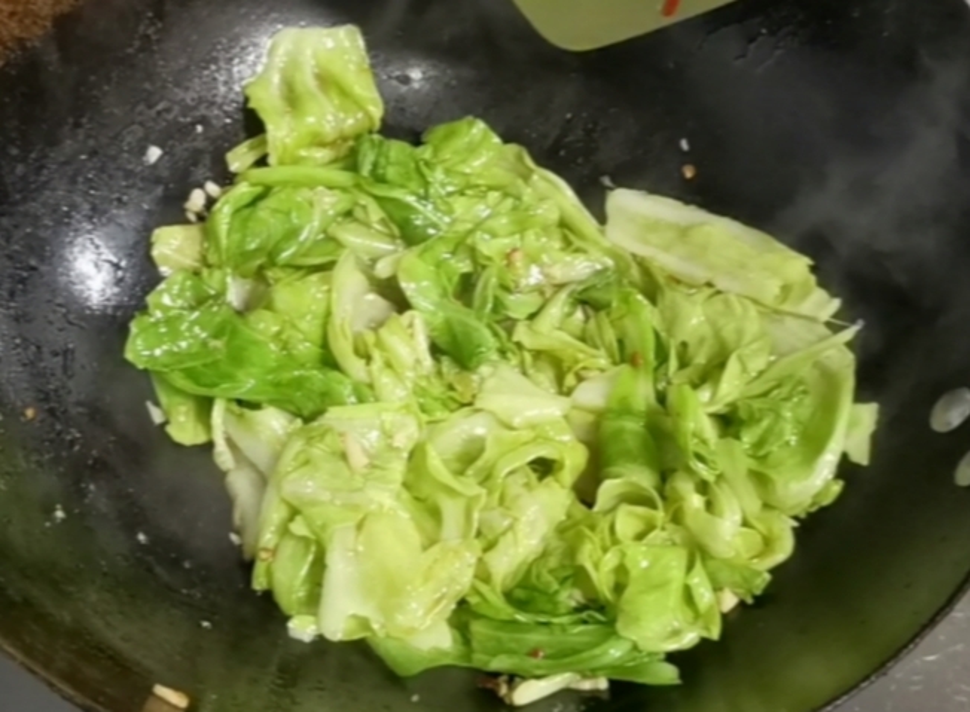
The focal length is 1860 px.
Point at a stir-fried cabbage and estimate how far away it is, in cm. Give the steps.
Pixel: (490, 390)
Edges: (156, 235), (793, 544)
Apparent size = √((793 − 156)² + (544 − 235)²) = 708 px
Real size ≈ 21.0 cm
Distance = focal length × real size / apparent size = 1860 × 21.0 / 708 = 55.2 cm
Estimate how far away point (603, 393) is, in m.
0.557
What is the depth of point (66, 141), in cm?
54.8
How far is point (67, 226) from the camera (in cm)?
55.1
